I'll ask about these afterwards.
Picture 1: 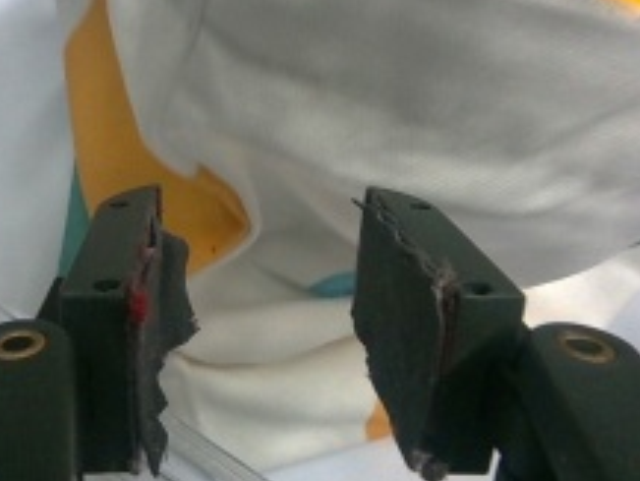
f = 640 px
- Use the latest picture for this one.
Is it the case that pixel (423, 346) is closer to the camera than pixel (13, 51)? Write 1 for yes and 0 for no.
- 1
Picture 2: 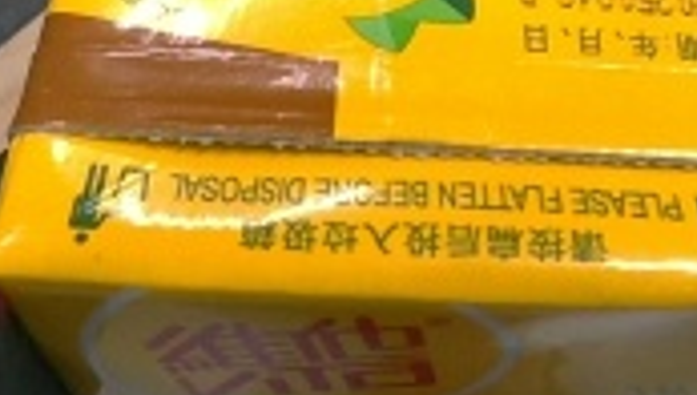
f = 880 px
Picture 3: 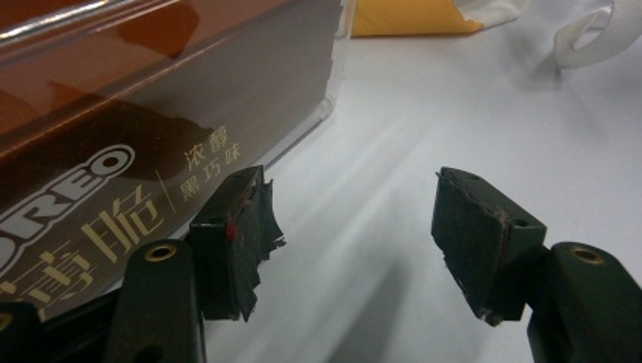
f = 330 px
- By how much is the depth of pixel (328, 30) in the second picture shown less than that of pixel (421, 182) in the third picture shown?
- 66 mm
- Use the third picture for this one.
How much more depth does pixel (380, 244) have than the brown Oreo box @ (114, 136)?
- 53 mm
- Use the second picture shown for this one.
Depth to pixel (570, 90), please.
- 74 mm
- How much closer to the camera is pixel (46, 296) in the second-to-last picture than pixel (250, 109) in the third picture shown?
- 38 mm
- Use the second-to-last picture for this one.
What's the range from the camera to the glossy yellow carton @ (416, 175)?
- 70 mm
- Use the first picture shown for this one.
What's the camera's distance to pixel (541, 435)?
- 70 mm
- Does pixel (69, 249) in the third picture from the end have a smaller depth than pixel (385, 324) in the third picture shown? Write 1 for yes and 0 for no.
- 0
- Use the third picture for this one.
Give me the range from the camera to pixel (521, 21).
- 240 mm
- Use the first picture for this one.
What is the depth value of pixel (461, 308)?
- 78 mm
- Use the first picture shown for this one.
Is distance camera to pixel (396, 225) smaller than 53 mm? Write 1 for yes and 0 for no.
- 0
